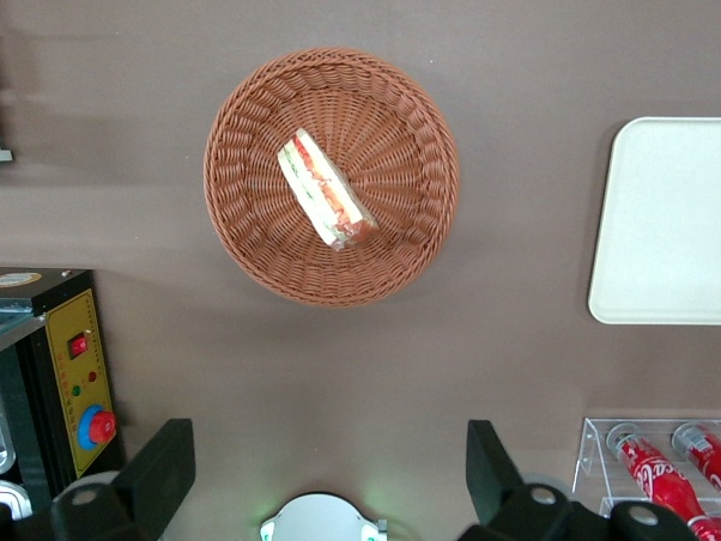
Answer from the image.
distance from the spot at pixel (x=311, y=147) to the spot at pixel (x=316, y=304) (cm) ... 18.8
the spot at pixel (x=78, y=131) ↔ the spot at pixel (x=102, y=160) distance (cm) ... 4.3
the spot at pixel (x=173, y=381) distance from viewpoint (cm) ... 67.7
sensor-to-spot at pixel (x=102, y=160) distance (cm) ... 58.9
the spot at pixel (x=122, y=257) depth value (cm) ... 62.5
z offset the spot at pixel (x=454, y=267) from the spot at pixel (x=311, y=147) (cm) ... 9.3
estimated depth of the spot at pixel (x=78, y=131) (cm) ... 57.9
